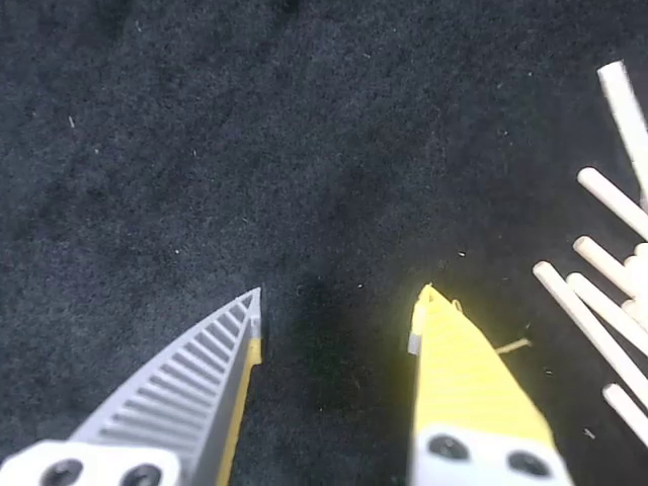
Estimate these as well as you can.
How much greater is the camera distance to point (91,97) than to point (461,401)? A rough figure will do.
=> about 6 cm
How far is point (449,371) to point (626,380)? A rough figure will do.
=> about 9 cm
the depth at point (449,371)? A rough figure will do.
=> about 10 cm
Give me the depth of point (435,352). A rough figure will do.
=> about 10 cm
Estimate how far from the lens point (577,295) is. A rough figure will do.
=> about 15 cm
